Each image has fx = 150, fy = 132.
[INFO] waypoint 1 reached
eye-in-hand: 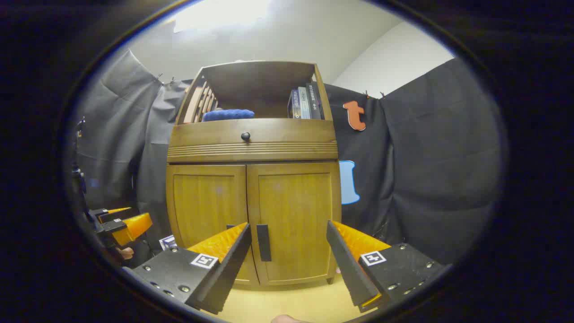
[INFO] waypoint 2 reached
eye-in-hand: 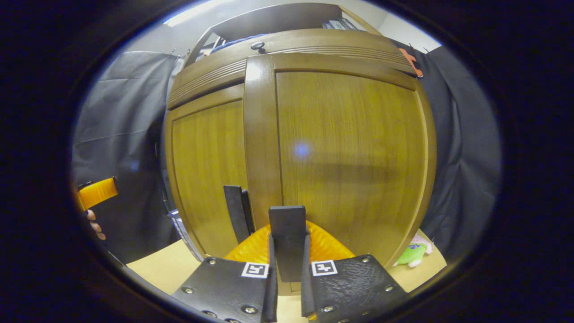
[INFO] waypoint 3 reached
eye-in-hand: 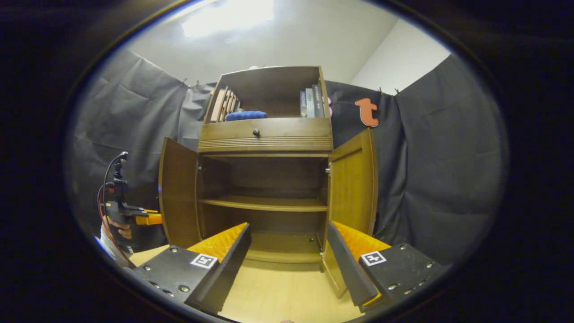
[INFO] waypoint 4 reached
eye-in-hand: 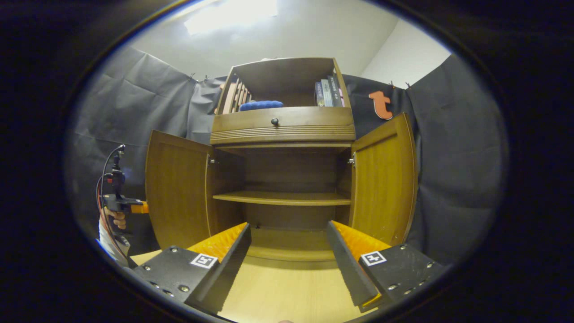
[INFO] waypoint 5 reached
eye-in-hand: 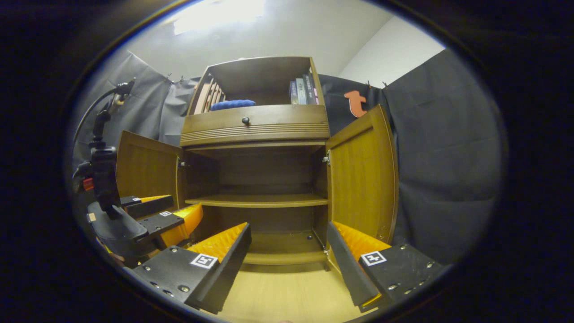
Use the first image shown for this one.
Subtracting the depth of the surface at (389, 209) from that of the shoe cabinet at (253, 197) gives -46 cm.
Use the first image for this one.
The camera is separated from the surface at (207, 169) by 36 cm.
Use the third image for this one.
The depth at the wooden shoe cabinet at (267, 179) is 83 cm.
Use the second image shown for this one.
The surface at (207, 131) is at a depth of 23 cm.
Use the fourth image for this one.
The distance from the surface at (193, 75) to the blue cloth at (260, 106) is 95 cm.
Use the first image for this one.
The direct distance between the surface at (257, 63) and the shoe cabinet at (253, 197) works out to 68 cm.
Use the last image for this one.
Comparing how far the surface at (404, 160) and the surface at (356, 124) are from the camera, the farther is the surface at (404, 160).
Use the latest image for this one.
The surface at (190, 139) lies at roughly 43 cm from the camera.
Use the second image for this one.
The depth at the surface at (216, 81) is 20 cm.
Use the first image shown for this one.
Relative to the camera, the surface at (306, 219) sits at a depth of 38 cm.
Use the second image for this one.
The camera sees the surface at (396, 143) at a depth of 15 cm.
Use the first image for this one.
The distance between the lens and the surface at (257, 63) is 53 cm.
